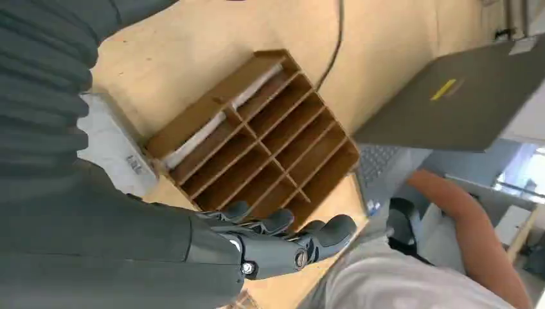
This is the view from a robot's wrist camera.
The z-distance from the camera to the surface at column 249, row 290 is 492 mm.
